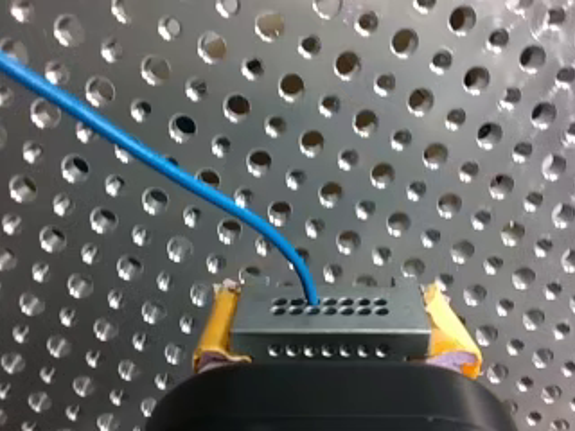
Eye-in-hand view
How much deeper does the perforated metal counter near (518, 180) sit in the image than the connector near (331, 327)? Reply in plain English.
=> Around 9 cm deeper.
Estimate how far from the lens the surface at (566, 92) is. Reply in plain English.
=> 19 cm from the camera.
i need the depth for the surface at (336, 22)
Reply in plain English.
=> Depth: 18 cm.
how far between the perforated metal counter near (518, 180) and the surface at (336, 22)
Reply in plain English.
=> That's roughly 9 cm.
